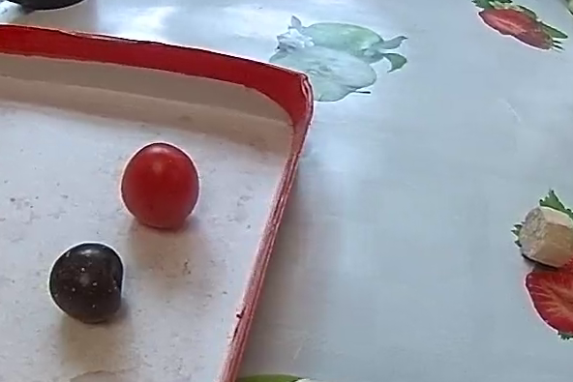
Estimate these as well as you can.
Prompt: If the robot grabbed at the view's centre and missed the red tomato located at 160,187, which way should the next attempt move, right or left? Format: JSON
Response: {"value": "left"}

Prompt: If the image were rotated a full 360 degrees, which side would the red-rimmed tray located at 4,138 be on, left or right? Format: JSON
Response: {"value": "left"}

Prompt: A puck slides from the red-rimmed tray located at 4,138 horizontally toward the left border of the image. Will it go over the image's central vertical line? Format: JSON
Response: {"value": "no"}

